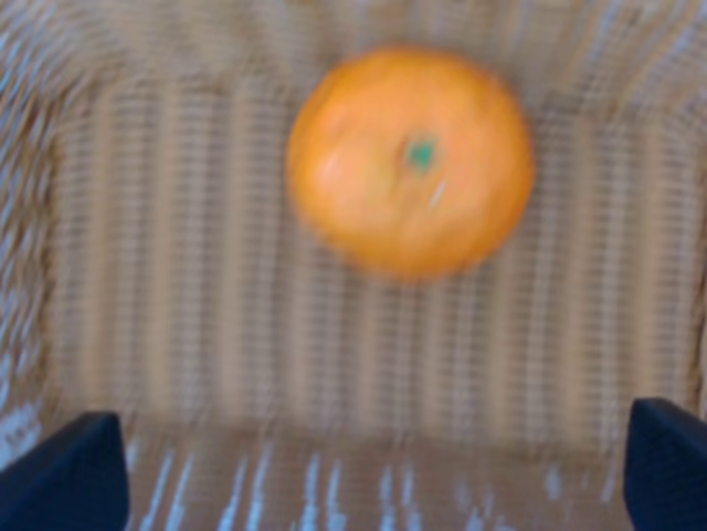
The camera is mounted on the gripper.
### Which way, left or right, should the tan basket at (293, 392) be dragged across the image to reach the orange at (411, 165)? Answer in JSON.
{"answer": "right"}

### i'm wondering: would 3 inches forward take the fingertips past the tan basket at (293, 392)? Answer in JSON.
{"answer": false}

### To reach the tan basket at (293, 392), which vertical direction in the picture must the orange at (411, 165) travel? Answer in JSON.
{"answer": "down"}

